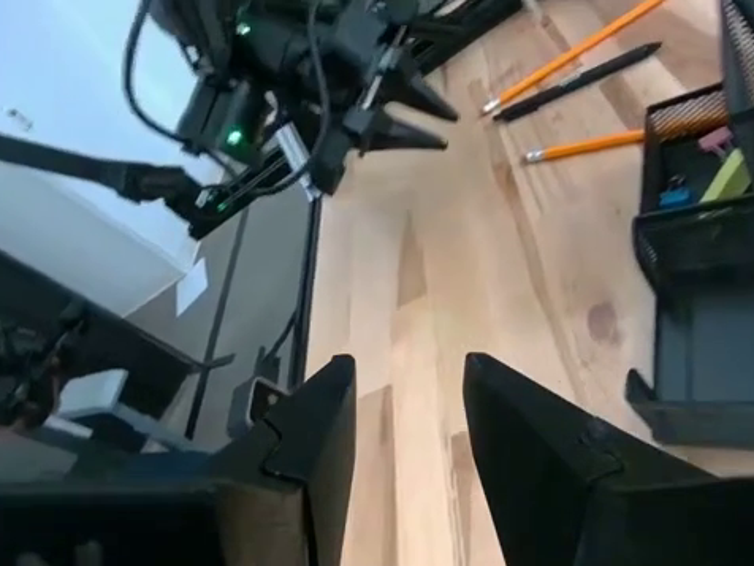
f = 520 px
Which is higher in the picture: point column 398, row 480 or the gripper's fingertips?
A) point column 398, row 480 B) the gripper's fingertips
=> B
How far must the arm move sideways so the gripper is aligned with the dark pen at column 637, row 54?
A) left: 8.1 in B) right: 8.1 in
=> B
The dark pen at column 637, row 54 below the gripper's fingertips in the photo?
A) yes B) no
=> B
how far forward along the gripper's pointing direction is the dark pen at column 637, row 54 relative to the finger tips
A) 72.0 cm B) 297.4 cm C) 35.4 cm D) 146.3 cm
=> C
